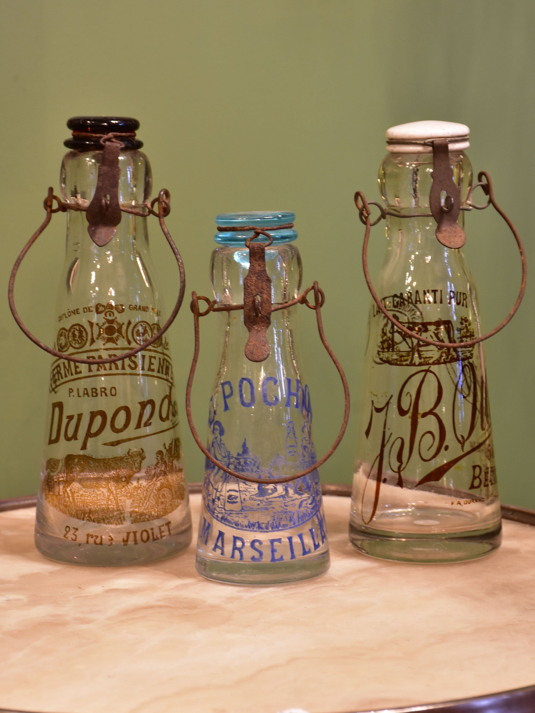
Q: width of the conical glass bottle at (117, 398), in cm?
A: 7.6 cm
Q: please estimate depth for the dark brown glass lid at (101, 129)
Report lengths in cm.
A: 75.7 cm
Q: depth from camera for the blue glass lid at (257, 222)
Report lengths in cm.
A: 73.0 cm
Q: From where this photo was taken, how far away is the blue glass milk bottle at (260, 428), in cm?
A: 74.7 cm
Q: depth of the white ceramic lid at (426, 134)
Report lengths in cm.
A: 75.2 cm
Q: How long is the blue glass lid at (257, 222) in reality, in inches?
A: 1.8 in
